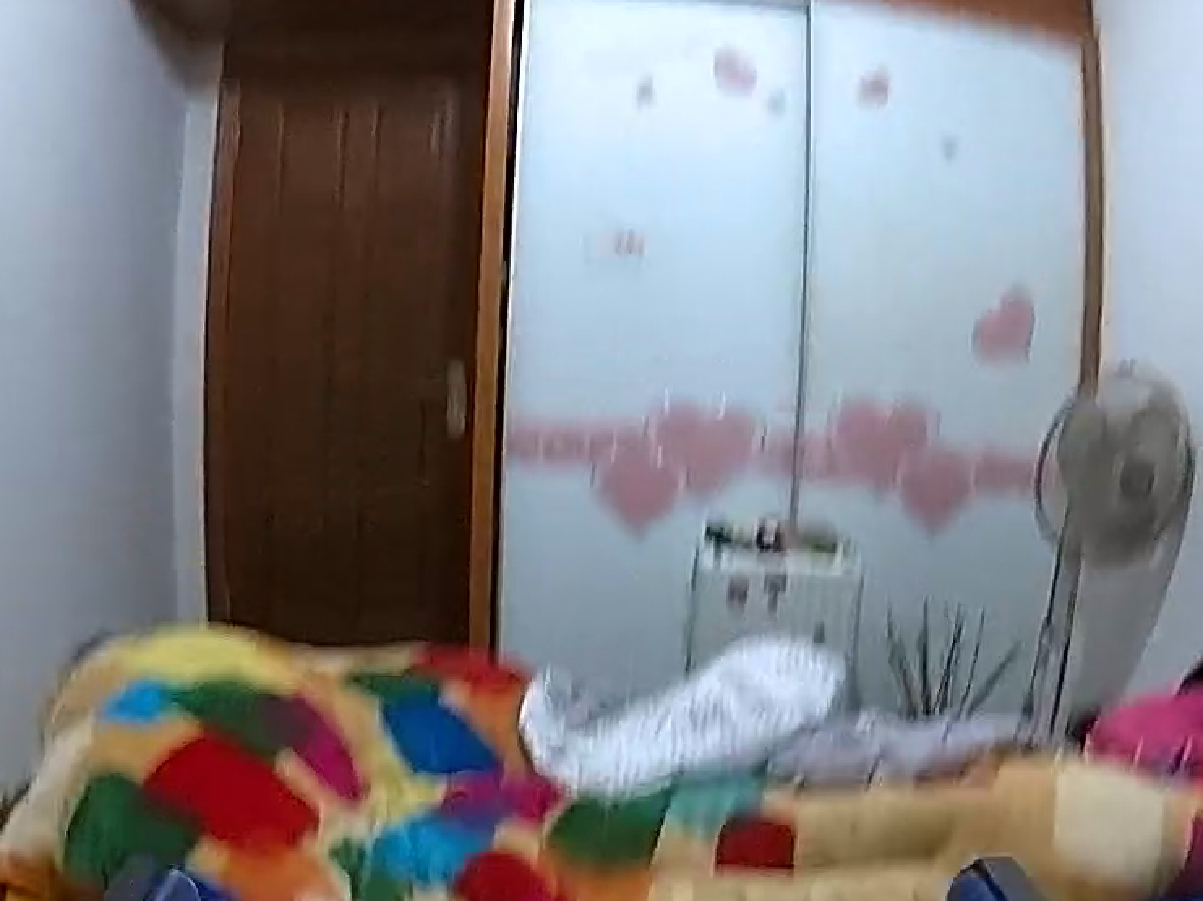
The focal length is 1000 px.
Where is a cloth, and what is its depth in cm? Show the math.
Position in the image: (754, 691)
Edge pixels: (524, 745), (842, 689)
Size in the image = sqrt((842 - 524)**2 + (745 - 689)**2) = 323 px
Real size ~ 42.9 cm
Depth = focal length * real size / size in the image = 1000 * 42.9 / 323 = 132.8 cm
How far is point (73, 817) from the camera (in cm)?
90.1
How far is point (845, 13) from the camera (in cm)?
211.2
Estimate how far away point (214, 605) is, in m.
3.06
